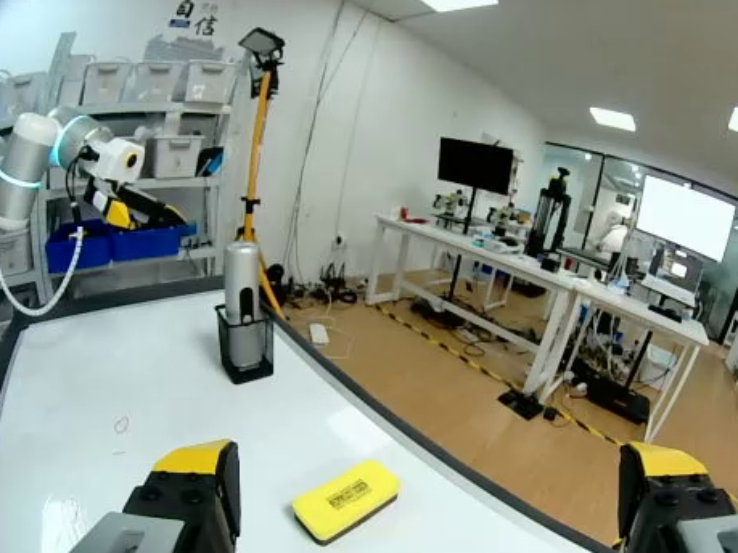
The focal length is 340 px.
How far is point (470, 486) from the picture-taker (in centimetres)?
31.9

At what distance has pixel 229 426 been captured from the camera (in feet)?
1.229

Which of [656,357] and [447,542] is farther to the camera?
[656,357]

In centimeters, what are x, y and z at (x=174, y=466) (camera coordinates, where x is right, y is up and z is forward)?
(-5.8, -5.0, 7.3)

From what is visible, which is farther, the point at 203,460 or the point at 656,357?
the point at 656,357

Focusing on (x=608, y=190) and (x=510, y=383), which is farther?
(x=608, y=190)

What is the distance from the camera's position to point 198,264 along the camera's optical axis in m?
2.153

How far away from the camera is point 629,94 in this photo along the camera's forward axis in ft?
8.021

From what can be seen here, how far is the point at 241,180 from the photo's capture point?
2310 millimetres

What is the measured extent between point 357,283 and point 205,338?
271.9 centimetres

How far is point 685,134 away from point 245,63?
4.657 m

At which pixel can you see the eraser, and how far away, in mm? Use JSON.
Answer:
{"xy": [348, 499], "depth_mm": 270}

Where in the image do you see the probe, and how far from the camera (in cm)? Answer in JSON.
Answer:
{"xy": [240, 280], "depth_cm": 43.6}

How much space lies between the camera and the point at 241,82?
69.77 inches

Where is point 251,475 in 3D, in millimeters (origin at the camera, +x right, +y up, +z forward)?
(-138, -210, 310)

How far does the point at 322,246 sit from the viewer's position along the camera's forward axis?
302.6 centimetres

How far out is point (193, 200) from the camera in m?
2.120

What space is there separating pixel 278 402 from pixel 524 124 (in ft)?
17.949

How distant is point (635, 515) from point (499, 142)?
16.193 feet
